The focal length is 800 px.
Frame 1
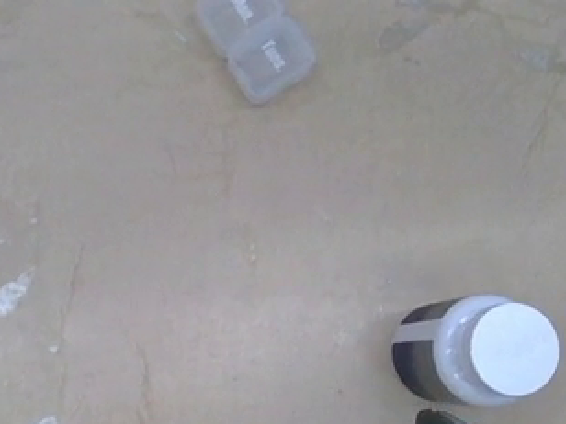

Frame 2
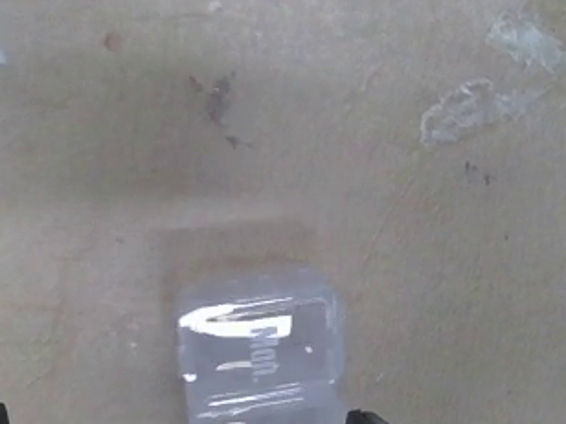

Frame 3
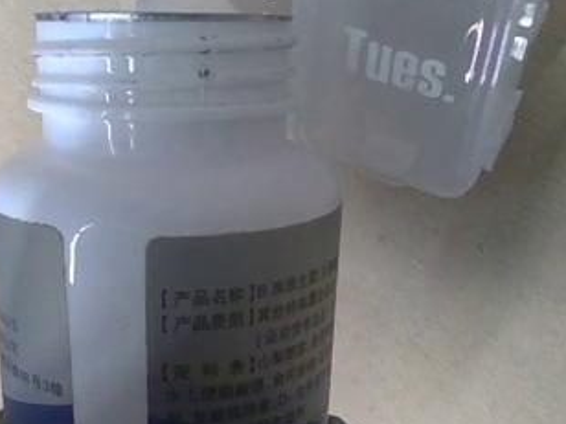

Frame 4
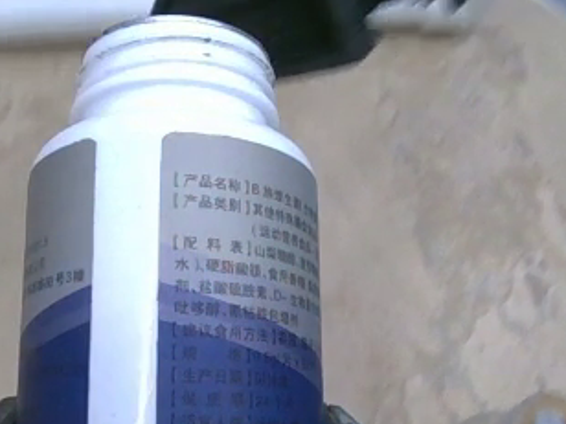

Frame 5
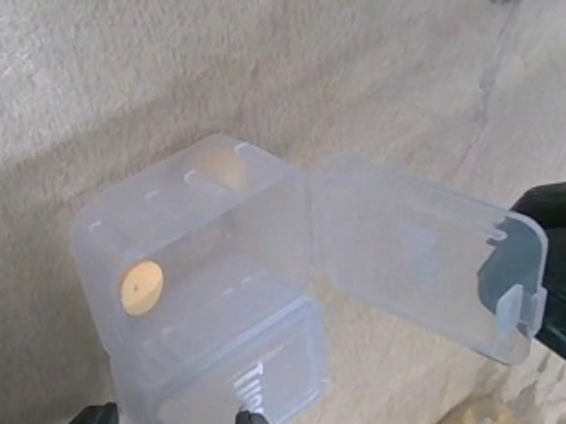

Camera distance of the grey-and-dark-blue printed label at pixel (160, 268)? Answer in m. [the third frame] roughly 0.095 metres
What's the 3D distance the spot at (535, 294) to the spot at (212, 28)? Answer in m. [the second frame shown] roughly 0.118 metres
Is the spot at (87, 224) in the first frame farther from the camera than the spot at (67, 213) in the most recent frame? yes
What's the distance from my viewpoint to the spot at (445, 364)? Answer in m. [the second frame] roughly 0.231 metres
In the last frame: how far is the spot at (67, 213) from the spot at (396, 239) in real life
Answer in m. roughly 0.057 metres
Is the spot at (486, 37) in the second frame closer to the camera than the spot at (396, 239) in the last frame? no
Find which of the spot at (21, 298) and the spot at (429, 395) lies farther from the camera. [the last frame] the spot at (429, 395)
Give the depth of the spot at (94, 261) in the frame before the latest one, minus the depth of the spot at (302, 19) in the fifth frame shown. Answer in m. -0.035 metres
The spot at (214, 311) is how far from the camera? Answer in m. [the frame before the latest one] roughly 0.112 metres
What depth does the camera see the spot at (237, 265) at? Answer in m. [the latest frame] roughly 0.142 metres
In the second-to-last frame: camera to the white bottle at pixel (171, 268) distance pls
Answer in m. roughly 0.113 metres
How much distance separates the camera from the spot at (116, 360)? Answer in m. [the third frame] roughly 0.097 metres
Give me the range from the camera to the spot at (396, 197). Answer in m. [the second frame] roughly 0.211 metres
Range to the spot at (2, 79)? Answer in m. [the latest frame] roughly 0.114 metres
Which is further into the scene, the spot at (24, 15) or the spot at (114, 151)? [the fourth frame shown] the spot at (24, 15)
